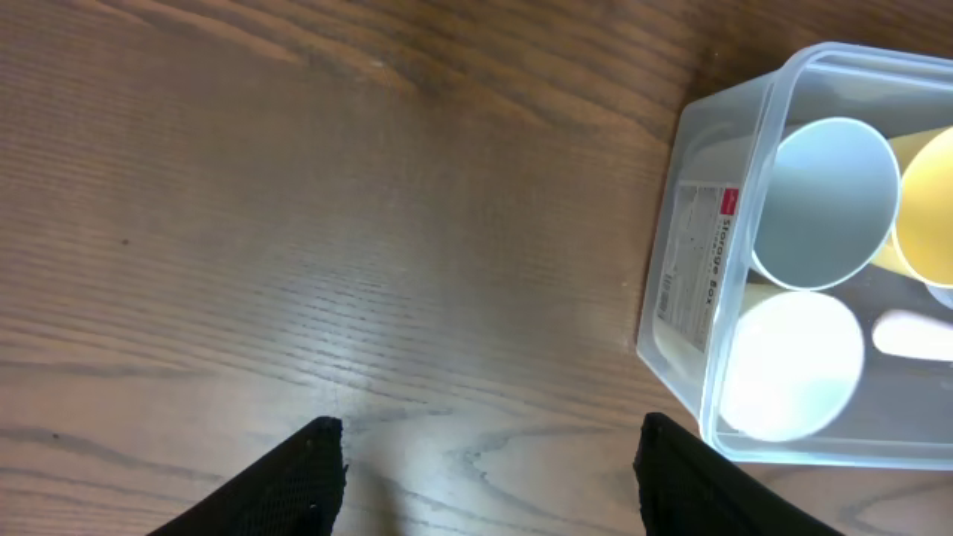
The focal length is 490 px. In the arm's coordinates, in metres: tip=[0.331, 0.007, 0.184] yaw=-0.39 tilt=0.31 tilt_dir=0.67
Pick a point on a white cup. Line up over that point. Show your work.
White cup: at (795, 364)
Spot straight below the gripper: (427, 265)
Error right in the picture: about 0.169 m
Error up in the picture: about -0.034 m
Picture right, in the arm's axes = (cos(yaw), sin(yaw)) = (cos(-0.39), sin(-0.39)) = (0.925, -0.380)
Picture up, in the arm's axes = (-sin(yaw), cos(yaw)) = (0.380, 0.925)
Move = error right * picture right + error up * picture up = 0.169 * (0.925, -0.380) + (-0.034) * (0.380, 0.925) = (0.143, -0.096) m
New position = tip + move = (0.331, 0.007) + (0.143, -0.096) = (0.474, -0.089) m
Distance to move = sqrt(0.143^2 + (-0.096)^2) = 0.172 m
Lined up already (within 0.02 m)? 0.172 >= 0.02, so no
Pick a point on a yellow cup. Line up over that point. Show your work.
Yellow cup: at (915, 255)
Spot straight below the gripper: (427, 265)
Error right in the picture: about 0.228 m
Error up in the picture: about 0.017 m
Picture right, in the arm's axes = (cos(yaw), sin(yaw)) = (cos(-0.39), sin(-0.39)) = (0.925, -0.380)
Picture up, in the arm's axes = (-sin(yaw), cos(yaw)) = (0.380, 0.925)
Move = error right * picture right + error up * picture up = 0.228 * (0.925, -0.380) + 0.017 * (0.380, 0.925) = (0.217, -0.071) m
New position = tip + move = (0.331, 0.007) + (0.217, -0.071) = (0.548, -0.064) m
Distance to move = sqrt(0.217^2 + (-0.071)^2) = 0.228 m
Lined up already (within 0.02 m)? 0.228 >= 0.02, so no
